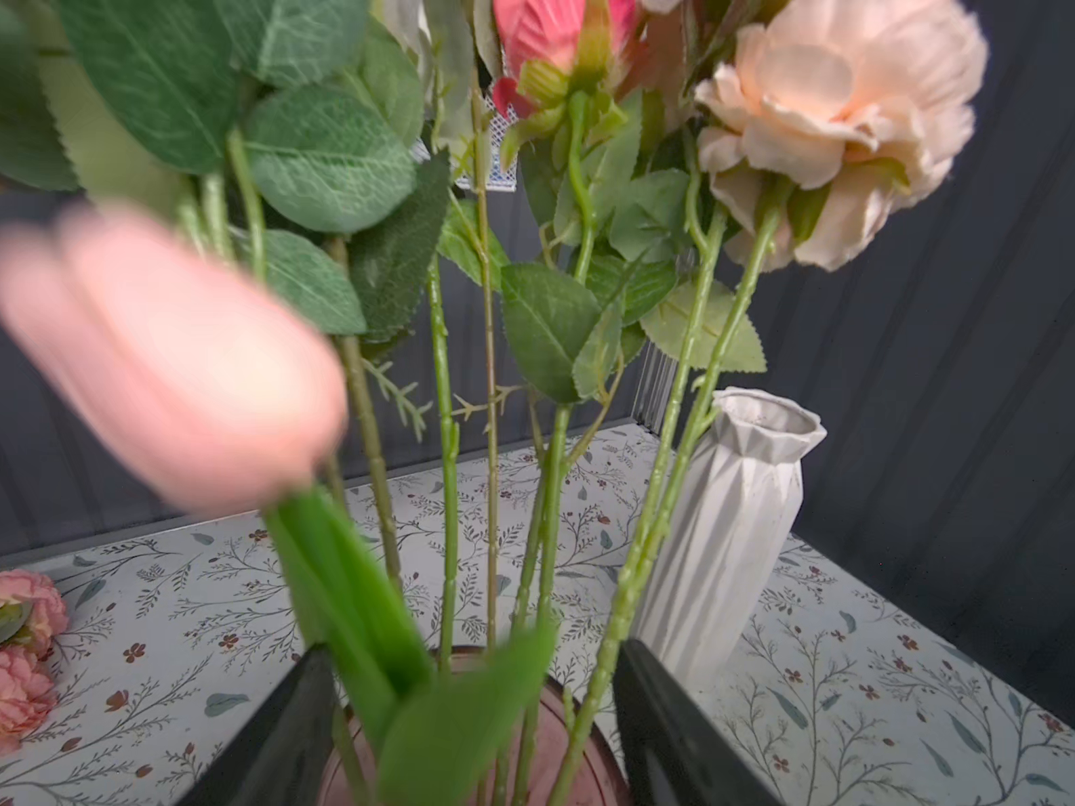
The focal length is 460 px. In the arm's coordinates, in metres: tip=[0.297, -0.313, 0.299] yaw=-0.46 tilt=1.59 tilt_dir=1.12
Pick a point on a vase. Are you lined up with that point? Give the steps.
Vase: pixel (741, 492)
Going straight down, the gripper lands: below the picture
Error right in the picture ≈ 0.189 m
Error up in the picture ≈ 0.190 m
Picture right, in the arm's axes = (cos(yaw), sin(yaw)) = (cos(-0.46), sin(-0.46)) = (0.896, -0.444)
Picture up, in the arm's axes = (-sin(yaw), cos(yaw)) = (0.444, 0.896)
Move = error right × picture right + error up × picture up = 0.189 × (0.896, -0.444) + 0.190 × (0.444, 0.896) = (0.254, 0.086) m
New position = tip + move = (0.297, -0.313) + (0.254, 0.086) = (0.551, -0.227) m
Distance to move = √(0.254² + 0.086²) = 0.268 m
Lined up (within 0.02 m)? 0.268 ≥ 0.02, so no
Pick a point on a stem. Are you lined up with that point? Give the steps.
Stem: pixel (240, 164)
Going straight down, the gripper lands: below the picture
Error right in the picture ≈ -0.058 m
Error up in the picture ≈ 0.052 m
Picture right, in the arm's axes = (cos(yaw), sin(yaw)) = (cos(-0.46), sin(-0.46)) = (0.896, -0.444)
Picture up, in the arm's axes = (-sin(yaw), cos(yaw)) = (0.444, 0.896)
Move = error right × picture right + error up × picture up = -0.058 × (0.896, -0.444) + 0.052 × (0.444, 0.896) = (-0.029, 0.072) m
New position = tip + move = (0.297, -0.313) + (-0.029, 0.072) = (0.268, -0.241) m
Distance to move = √((-0.029)² + 0.072²) = 0.078 m
Lined up (within 0.02 m)? 0.078 ≥ 0.02, so no
